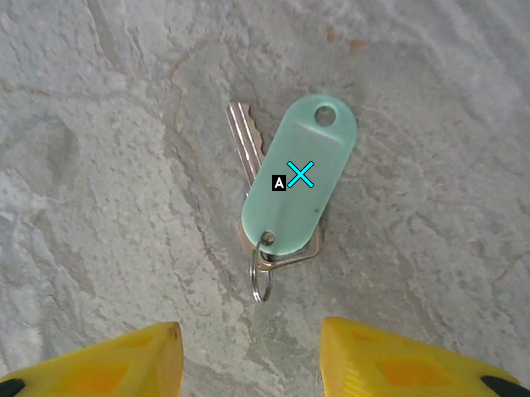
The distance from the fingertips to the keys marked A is 1.9 in.
